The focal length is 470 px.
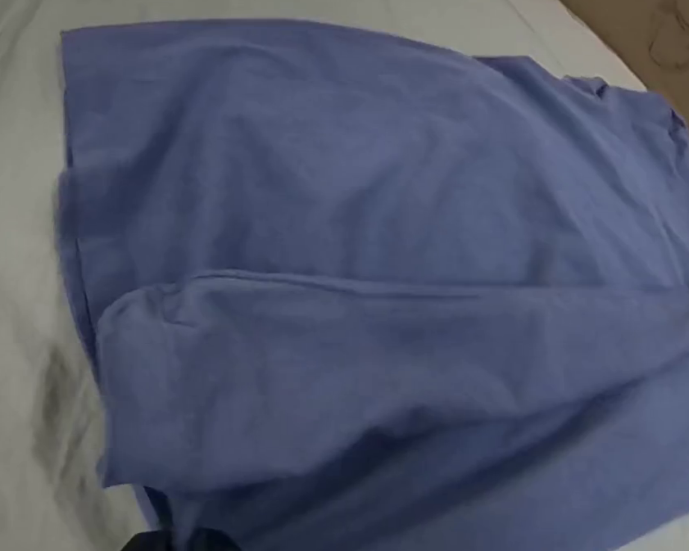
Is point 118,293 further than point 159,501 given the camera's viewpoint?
Yes

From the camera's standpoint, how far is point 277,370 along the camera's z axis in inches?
6.06

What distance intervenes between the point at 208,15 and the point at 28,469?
295 mm

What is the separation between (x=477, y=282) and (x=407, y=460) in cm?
9.5

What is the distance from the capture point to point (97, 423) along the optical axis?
12.3cm

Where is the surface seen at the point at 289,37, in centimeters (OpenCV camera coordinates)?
(-2.5, -15.7, 28.6)

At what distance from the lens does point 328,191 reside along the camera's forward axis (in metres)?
0.214

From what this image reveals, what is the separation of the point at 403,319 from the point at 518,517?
9.0 centimetres

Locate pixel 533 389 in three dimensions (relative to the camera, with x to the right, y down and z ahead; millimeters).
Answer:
(84, 44, 192)

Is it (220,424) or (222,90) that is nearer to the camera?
(220,424)

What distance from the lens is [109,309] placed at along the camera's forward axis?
142 millimetres

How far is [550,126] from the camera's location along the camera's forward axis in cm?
33.8

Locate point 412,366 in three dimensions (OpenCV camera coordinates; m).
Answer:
(0.027, 0.033, 0.176)

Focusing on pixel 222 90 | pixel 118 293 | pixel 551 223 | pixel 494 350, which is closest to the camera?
pixel 118 293

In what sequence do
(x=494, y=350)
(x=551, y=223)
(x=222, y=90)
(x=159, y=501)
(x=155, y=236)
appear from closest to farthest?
(x=159, y=501)
(x=155, y=236)
(x=494, y=350)
(x=222, y=90)
(x=551, y=223)

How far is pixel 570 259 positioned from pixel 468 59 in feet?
0.613

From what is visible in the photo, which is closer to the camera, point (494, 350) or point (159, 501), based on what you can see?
point (159, 501)

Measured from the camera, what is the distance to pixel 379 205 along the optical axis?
0.222 metres

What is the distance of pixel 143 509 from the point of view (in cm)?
11.2

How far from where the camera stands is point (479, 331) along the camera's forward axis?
0.651 feet

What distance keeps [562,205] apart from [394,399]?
18.8cm

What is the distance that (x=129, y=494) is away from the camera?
0.115 metres

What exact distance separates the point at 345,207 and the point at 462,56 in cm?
22.3
